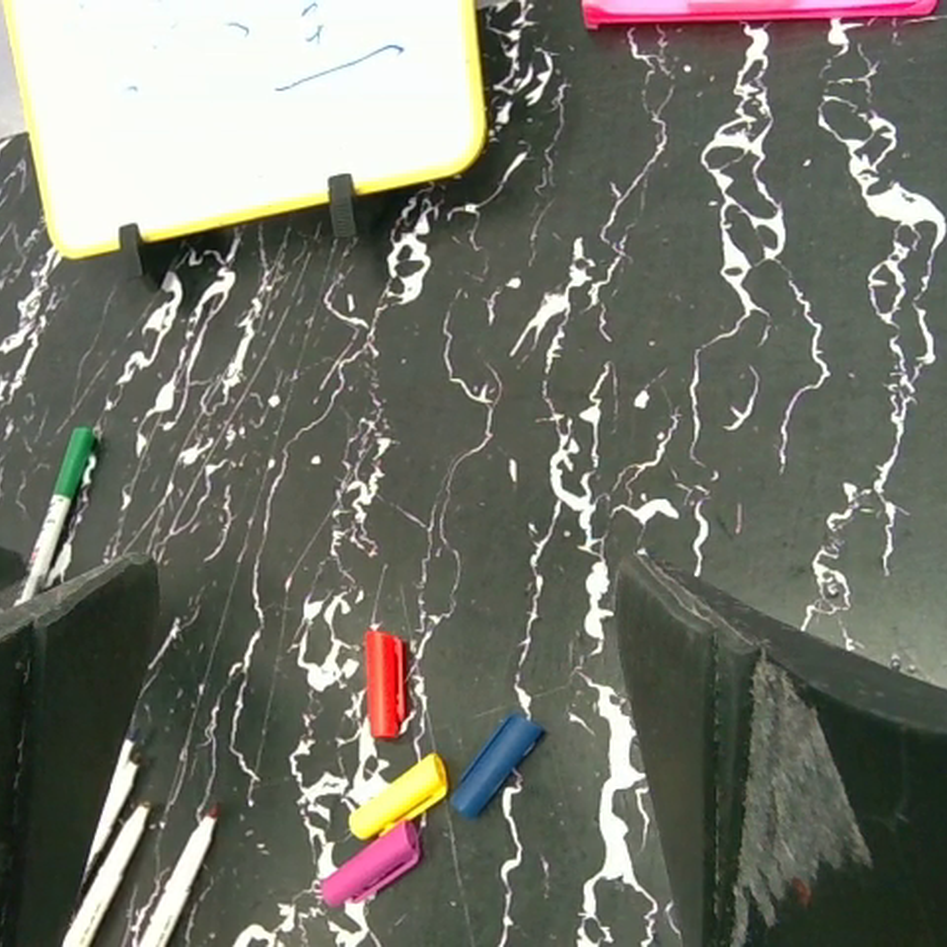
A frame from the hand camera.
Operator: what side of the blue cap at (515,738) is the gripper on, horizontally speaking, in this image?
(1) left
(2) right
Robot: (1)
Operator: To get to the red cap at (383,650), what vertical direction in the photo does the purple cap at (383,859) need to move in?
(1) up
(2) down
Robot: (1)
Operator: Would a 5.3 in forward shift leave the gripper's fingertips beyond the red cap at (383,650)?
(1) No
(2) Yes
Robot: (2)
